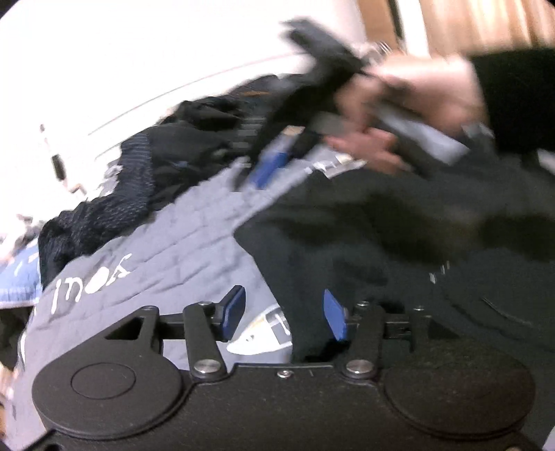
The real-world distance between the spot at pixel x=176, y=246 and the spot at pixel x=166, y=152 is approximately 12 inches.
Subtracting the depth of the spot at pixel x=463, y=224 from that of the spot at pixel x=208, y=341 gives -7 inches.
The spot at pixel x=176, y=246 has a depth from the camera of 16 inches.
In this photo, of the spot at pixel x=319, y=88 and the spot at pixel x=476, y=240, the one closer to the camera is the spot at pixel x=319, y=88.
